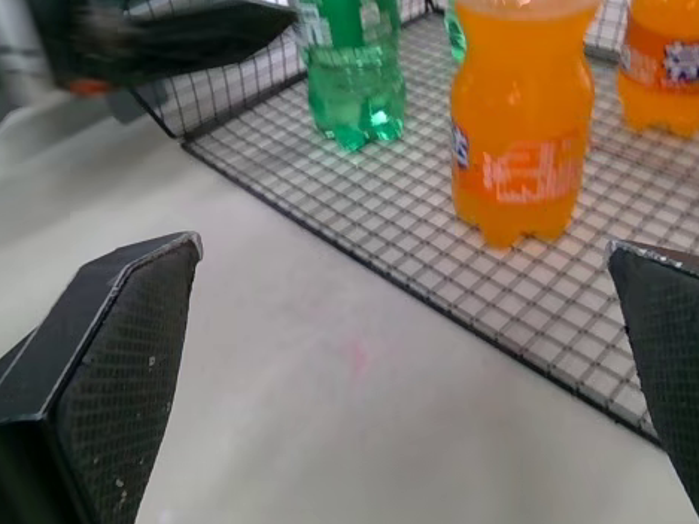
From the viewpoint of this photo, pixel 576,206 is 11.9 inches away.
Relative to the camera, pixel 614,101 sits at a depth of 14.2 inches.
Of the two, pixel 240,465 and pixel 298,167, the one nearest the camera is pixel 240,465.
Of the two, pixel 0,163 and pixel 455,377, the one nearest the camera is pixel 455,377.
Along the camera's viewing axis, pixel 337,112 is 13.7 inches out.
Taking depth into account, pixel 337,112 and pixel 455,377 are 7.2 inches apart.
The actual distance between pixel 240,465 and pixel 614,101 is close to 12.0 inches.
